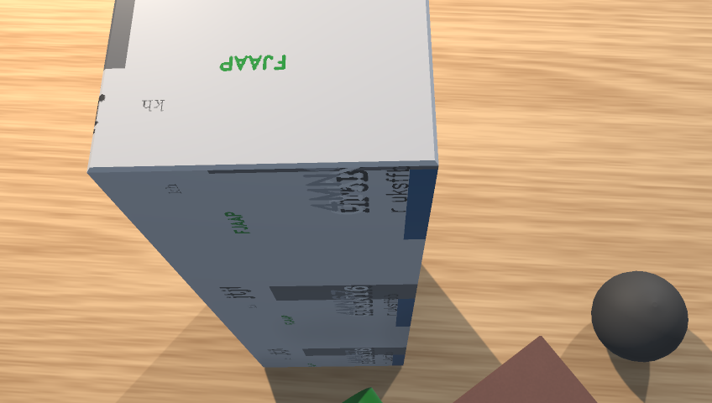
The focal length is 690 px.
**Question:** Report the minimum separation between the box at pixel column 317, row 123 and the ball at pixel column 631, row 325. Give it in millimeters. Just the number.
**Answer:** 91

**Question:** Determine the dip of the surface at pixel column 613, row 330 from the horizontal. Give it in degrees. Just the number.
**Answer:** 62

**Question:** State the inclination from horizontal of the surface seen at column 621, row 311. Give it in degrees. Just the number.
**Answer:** 39

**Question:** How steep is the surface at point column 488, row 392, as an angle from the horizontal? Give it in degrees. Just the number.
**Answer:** 0

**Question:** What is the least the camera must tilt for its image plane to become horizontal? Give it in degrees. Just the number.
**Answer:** 23

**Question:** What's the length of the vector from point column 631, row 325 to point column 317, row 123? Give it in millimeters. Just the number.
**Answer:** 227

